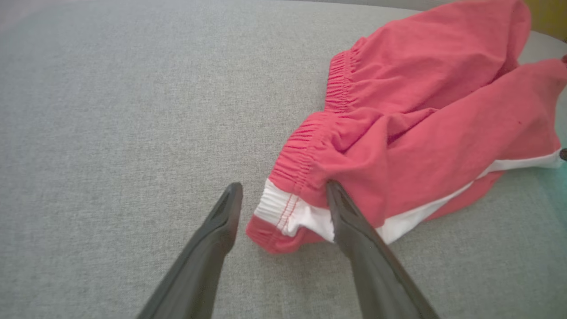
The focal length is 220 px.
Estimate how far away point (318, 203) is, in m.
0.109
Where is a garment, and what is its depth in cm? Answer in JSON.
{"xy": [436, 120], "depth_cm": 14.1}
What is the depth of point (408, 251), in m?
0.146
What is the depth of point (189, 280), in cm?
6.0
